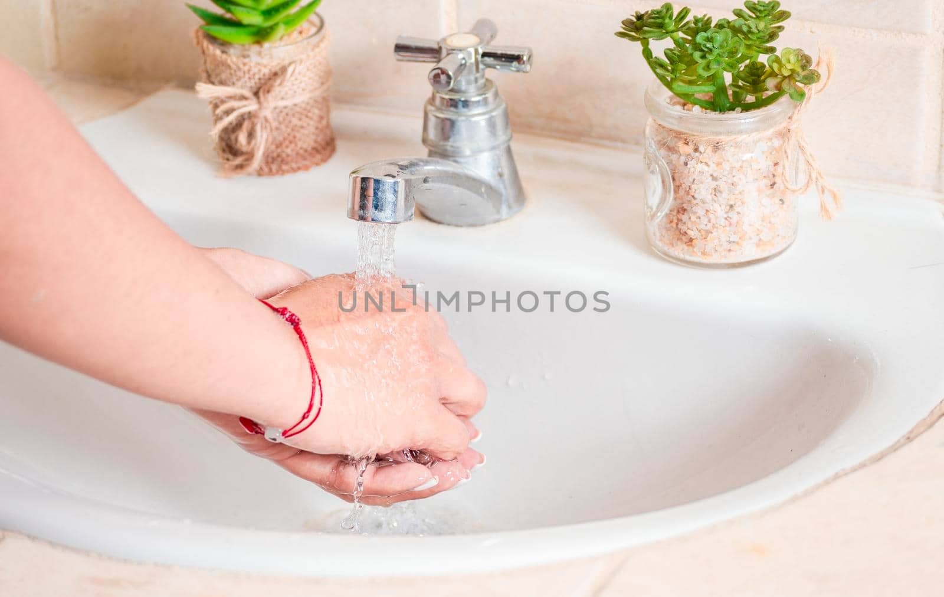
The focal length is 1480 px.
| the glass jar planter at column 717, row 181 physical width | 0.085 metres. |
| the burlap wrapped pot at column 269, row 102 est. width | 0.077 metres. |
| measured distance the glass jar planter at column 717, row 181 to the burlap wrapped pot at column 269, row 102 | 0.276 metres. |
